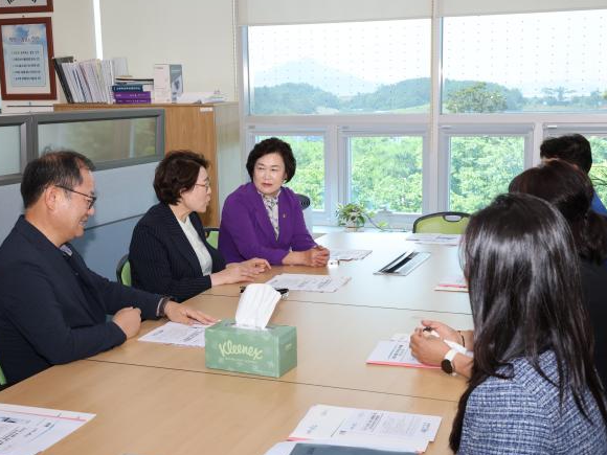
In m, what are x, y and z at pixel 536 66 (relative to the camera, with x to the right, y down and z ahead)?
(1.67, -1.15, 5.32)

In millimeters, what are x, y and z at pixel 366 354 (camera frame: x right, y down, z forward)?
(196, 392, 2300)

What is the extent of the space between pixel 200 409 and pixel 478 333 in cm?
83

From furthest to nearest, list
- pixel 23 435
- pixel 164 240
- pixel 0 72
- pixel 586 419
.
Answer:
pixel 0 72 → pixel 164 240 → pixel 23 435 → pixel 586 419

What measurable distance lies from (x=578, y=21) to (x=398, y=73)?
51.5 inches

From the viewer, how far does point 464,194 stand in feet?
18.7

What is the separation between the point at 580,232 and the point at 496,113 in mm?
3399

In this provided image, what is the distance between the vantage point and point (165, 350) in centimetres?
235

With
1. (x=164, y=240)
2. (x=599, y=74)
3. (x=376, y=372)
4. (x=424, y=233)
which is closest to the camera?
(x=376, y=372)

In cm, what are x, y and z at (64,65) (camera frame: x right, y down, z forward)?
(-183, -124, 568)

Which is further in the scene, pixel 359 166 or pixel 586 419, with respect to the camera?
pixel 359 166

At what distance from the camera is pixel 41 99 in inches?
251

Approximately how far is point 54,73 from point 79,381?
15.8ft

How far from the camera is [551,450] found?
4.33 ft

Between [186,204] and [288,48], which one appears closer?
[186,204]

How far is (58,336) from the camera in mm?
2236

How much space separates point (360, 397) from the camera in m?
1.95

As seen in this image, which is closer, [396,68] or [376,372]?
[376,372]

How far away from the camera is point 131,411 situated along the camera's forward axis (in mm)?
1891

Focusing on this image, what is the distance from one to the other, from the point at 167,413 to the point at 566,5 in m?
4.37

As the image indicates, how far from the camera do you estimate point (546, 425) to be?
1.30m

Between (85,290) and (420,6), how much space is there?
3.73m

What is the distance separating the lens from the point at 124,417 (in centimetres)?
185
